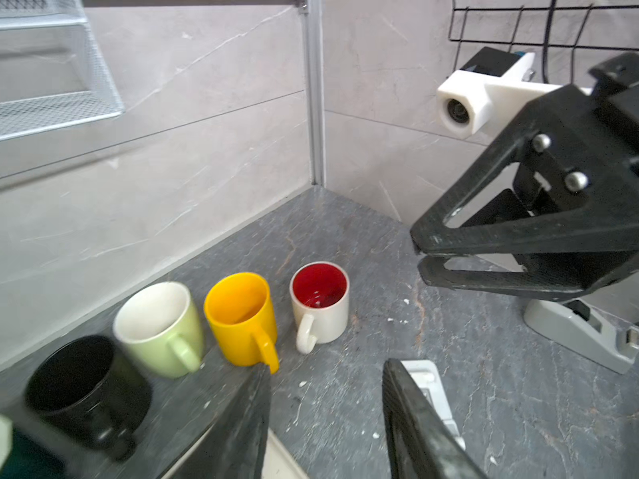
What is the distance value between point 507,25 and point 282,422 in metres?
0.604

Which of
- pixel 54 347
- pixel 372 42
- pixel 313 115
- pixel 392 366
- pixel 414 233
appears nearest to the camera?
pixel 392 366

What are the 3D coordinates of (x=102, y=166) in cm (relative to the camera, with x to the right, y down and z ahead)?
(-33.9, -10.7, 42.5)

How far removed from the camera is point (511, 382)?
35.2 centimetres

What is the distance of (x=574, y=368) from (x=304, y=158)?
0.666 metres

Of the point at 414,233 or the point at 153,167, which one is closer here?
the point at 414,233

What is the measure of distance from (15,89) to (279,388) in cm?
48.0

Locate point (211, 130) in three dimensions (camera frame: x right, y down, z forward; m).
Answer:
(-0.213, -0.202, 0.528)

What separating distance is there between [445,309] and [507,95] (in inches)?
13.93

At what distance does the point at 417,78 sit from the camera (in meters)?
0.502

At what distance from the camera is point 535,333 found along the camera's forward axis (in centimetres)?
39.9

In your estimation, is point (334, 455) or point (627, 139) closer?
point (627, 139)

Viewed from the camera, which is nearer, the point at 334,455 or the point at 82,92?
the point at 334,455

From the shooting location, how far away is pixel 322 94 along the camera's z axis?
0.665m

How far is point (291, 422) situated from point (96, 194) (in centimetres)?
43.2

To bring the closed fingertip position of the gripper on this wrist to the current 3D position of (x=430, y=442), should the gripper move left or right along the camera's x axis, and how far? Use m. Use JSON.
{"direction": "right", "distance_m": 0.022}

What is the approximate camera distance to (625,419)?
1.032 feet

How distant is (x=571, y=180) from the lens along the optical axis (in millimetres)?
102

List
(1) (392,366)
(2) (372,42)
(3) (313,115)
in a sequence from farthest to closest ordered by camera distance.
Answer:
1. (3) (313,115)
2. (2) (372,42)
3. (1) (392,366)

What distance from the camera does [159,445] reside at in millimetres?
327

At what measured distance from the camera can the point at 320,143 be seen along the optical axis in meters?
0.737

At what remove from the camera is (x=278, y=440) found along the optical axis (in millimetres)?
320

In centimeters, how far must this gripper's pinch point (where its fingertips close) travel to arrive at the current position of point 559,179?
12.2

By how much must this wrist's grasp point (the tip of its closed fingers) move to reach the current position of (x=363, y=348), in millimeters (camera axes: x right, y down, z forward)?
(63, 102, 303)

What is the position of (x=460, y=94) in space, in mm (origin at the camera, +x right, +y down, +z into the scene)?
(90, -87, 165)

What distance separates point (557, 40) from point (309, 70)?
0.468 metres

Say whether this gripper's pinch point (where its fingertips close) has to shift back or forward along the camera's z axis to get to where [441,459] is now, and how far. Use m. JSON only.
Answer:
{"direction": "back", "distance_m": 0.041}
